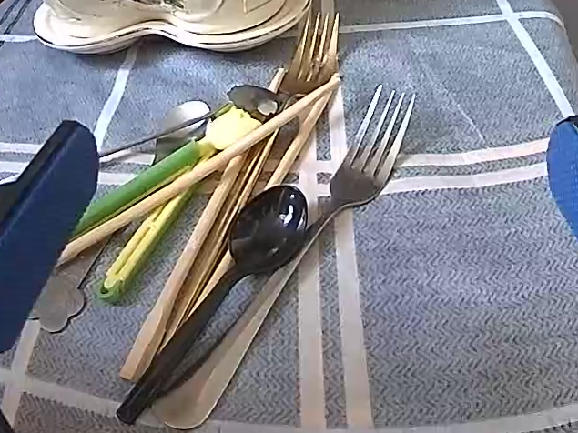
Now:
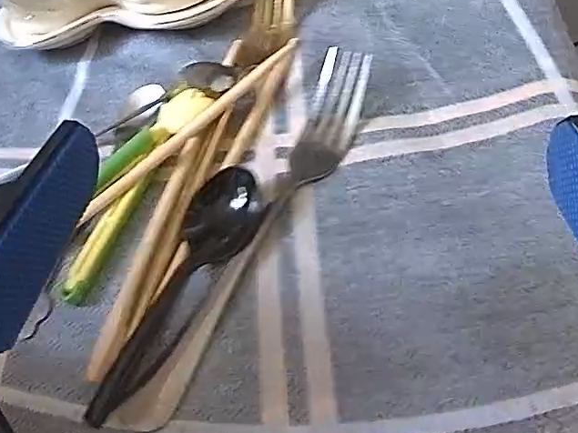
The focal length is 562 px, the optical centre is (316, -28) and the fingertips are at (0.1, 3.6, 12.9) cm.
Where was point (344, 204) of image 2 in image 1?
[382, 230]
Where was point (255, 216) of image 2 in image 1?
[301, 233]
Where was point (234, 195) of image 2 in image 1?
[283, 211]
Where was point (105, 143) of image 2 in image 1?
[143, 151]
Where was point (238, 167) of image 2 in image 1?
[287, 187]
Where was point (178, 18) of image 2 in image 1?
[226, 41]
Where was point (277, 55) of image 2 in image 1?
[324, 86]
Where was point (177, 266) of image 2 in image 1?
[222, 274]
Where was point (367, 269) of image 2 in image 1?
[403, 291]
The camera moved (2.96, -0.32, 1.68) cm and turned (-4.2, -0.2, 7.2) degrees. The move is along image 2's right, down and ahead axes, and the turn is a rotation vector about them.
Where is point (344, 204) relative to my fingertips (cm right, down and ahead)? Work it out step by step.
In image 1: (382, 230)
Lens distortion: too large to triangulate
Estimated depth ~ 20.2 cm
Right of the camera ~ 1.1 cm
Down from the camera ~ 8.9 cm
From the fingertips = (right, down, depth) - fingertips = (1.1, 8.9, 20.2) - (0.1, 3.6, 12.9) = (1.0, 5.3, 7.3) cm
Would closing now pinch that exact spot? no
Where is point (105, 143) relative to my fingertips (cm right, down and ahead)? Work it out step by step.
In image 1: (143, 151)
Lens distortion: too large to triangulate
Estimated depth ~ 25.3 cm
Right of the camera ~ -10.4 cm
Down from the camera ~ 8.4 cm
From the fingertips = (right, down, depth) - fingertips = (-10.4, 8.4, 25.3) - (0.1, 3.6, 12.9) = (-10.5, 4.8, 12.4) cm
Would closing now pinch that exact spot? no
